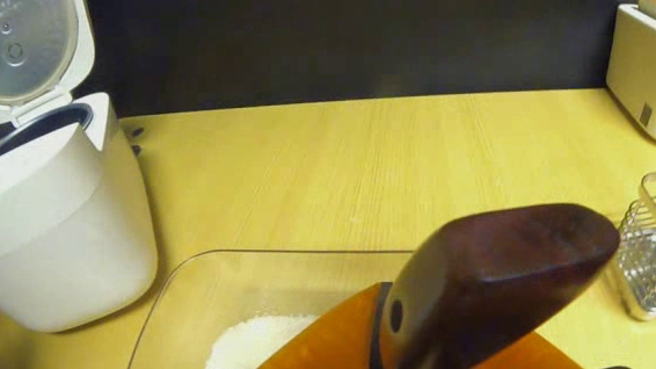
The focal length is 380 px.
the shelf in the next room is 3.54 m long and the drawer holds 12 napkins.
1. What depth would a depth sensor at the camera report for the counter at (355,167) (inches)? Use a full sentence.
The photo places the counter at (355,167) at a depth of 17.9 inches.
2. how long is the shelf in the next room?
the shelf in the next room is 3.54 m long.
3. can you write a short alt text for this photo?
a gripper's view of a light wood surface with an open white appliance and a clear container holding something white.
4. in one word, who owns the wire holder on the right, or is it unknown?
unknown
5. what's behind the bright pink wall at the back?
the wall at the back is actually black, not pink, and you can't see what's behind it.
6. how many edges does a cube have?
twelve edges
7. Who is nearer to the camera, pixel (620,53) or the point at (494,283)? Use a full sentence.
Between pixel (620,53) and the point at (494,283), the one that comes first in depth is the point at (494,283).
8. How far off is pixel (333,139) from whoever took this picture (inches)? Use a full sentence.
The distance between the lens and pixel (333,139) is 20.0 inches.
